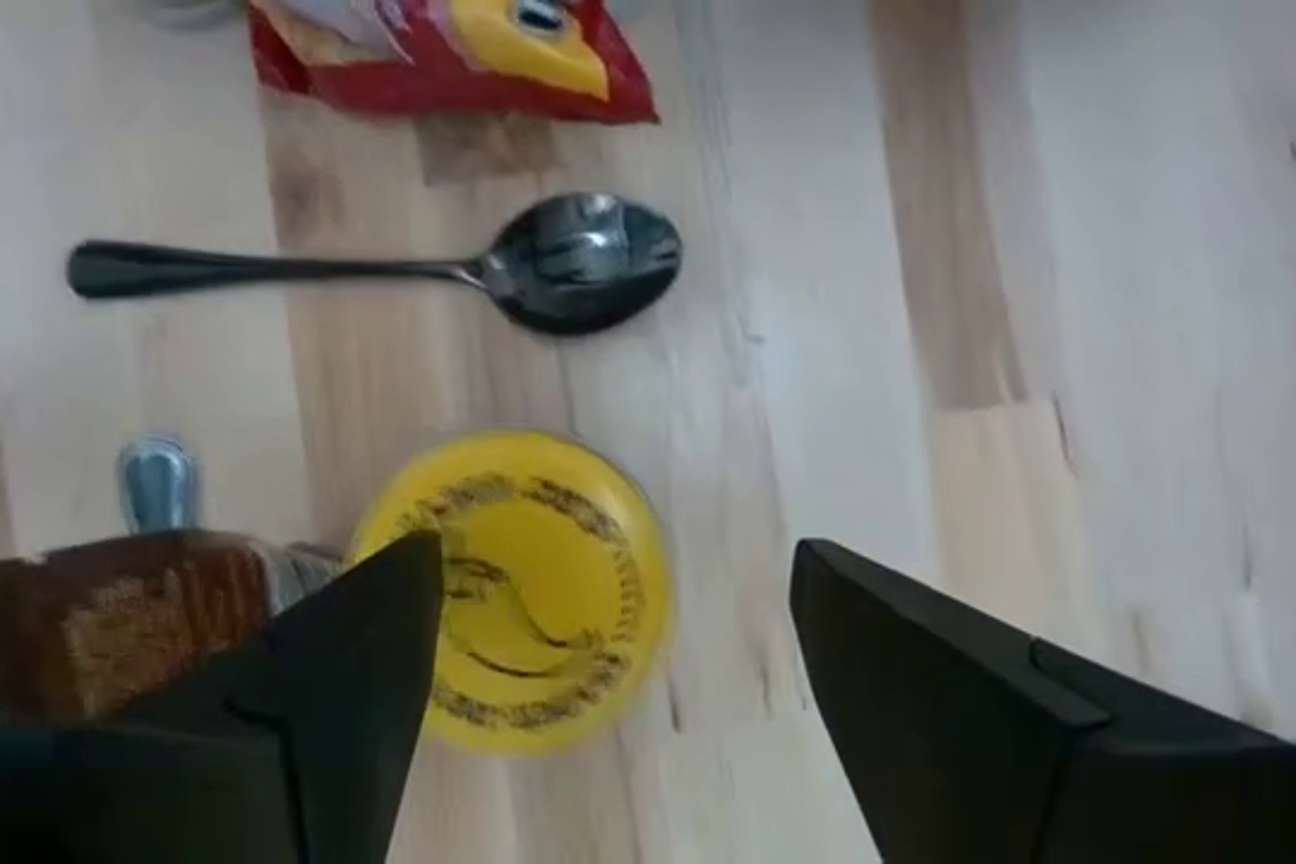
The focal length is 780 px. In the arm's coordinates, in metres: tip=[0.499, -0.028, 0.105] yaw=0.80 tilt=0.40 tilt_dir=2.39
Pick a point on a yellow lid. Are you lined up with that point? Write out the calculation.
Yellow lid: at (510, 589)
Where the gripper would land: (620, 566)
Gap right in the image ≈ -0.016 m
Gap up in the image ≈ -0.003 m
Image right, in the arm's axes = (cos(yaw), sin(yaw)) = (cos(0.80), sin(0.80)) = (0.697, 0.717)
Image up, in the arm's axes = (-sin(yaw), cos(yaw)) = (-0.717, 0.697)
Move = gap right * image right + gap up * image up = -0.016 * (0.697, 0.717) + (-0.003) * (-0.717, 0.697) = (-0.009, -0.014) m
New position = tip + move = (0.499, -0.028) + (-0.009, -0.014) = (0.490, -0.042) m
Distance to move = sqrt((-0.009)^2 + (-0.014)^2) = 0.017 m
Lined up (within 0.02 m)? 0.017 < 0.02, so yes
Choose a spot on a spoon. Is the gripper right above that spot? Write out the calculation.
Spoon: at (591, 265)
Where the gripper would land: (620, 566)
Gap right in the image ≈ 0.000 m
Gap up in the image ≈ 0.068 m
Image right, in the arm's axes = (cos(yaw), sin(yaw)) = (cos(0.80), sin(0.80)) = (0.697, 0.717)
Image up, in the arm's axes = (-sin(yaw), cos(yaw)) = (-0.717, 0.697)
Move = gap right * image right + gap up * image up = 0.000 * (0.697, 0.717) + 0.068 * (-0.717, 0.697) = (-0.049, 0.047) m
New position = tip + move = (0.499, -0.028) + (-0.049, 0.047) = (0.450, 0.019) m
Distance to move = sqrt((-0.049)^2 + 0.047^2) = 0.068 m
Lined up (within 0.02 m)? 0.068 >= 0.02, so no
